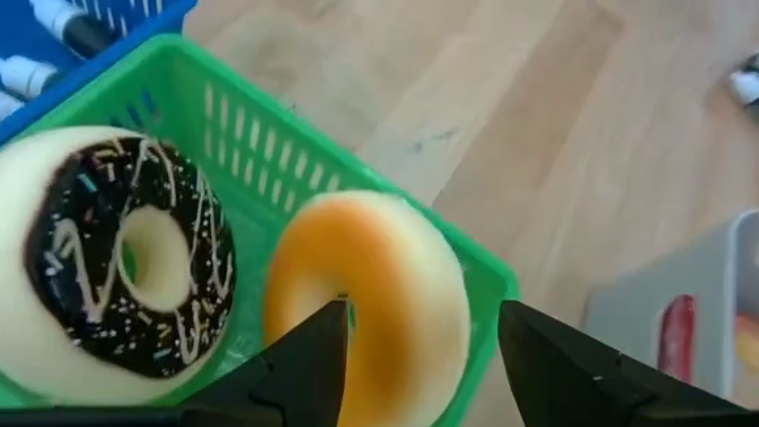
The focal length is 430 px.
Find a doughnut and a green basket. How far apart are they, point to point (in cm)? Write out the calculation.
Doughnut: at (363, 248), depth ≈ 11.6 cm
Green basket: at (171, 93), depth ≈ 15.5 cm
Difference in the image plane ≈ 9.2 cm
Depth difference = 15.5 - 11.6 = 3.9 cm
Straight-line distance = sqrt(difference in the image plane^2 + depth difference^2) = sqrt(9.2^2 + 3.9^2) = 10.0 cm
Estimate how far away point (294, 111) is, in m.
0.214
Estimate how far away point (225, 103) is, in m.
0.152
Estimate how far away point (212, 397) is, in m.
0.061
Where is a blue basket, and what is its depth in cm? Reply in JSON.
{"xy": [1, 32], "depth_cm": 18.3}
